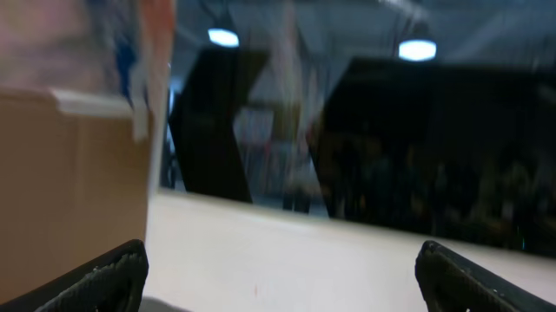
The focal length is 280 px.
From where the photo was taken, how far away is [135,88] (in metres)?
0.698

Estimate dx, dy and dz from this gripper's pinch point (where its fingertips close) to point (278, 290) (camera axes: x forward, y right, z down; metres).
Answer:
(0.642, -0.004, 0.319)

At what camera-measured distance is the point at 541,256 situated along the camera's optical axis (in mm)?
642

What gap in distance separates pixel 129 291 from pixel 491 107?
2.590ft

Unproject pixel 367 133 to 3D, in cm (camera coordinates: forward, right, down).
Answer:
(70.9, 21.7, -5.9)

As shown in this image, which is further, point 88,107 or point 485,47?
point 485,47

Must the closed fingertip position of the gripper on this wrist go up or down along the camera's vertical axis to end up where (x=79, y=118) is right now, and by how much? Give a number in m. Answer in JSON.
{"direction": "up", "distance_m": 0.111}

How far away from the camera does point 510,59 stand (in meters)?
0.635

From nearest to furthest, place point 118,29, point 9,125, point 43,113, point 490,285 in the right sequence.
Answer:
1. point 490,285
2. point 9,125
3. point 43,113
4. point 118,29

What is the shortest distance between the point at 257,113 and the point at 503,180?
0.618 meters

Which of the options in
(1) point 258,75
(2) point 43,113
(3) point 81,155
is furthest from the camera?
(1) point 258,75

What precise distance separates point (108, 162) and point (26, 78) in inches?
9.02

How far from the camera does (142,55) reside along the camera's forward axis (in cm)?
70.7

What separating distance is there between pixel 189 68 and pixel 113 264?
806mm

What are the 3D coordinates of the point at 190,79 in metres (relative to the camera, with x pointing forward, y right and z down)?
(0.806, -0.257, -0.222)

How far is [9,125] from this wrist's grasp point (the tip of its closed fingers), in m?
0.567

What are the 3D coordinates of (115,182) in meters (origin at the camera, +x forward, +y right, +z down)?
(0.669, -0.395, 0.062)

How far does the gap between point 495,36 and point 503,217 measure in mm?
420

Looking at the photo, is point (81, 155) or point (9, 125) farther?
point (81, 155)

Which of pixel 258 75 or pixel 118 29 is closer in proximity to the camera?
pixel 118 29

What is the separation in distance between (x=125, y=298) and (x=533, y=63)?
85.5cm

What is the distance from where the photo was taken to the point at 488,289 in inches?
2.50

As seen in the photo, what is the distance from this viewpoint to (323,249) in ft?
2.310

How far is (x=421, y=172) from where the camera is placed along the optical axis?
2.252 feet

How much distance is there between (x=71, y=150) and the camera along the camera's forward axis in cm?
55.4

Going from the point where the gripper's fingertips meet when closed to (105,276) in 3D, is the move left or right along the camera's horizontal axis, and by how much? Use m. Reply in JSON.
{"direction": "left", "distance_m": 0.047}

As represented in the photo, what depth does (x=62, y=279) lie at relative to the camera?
6.8cm
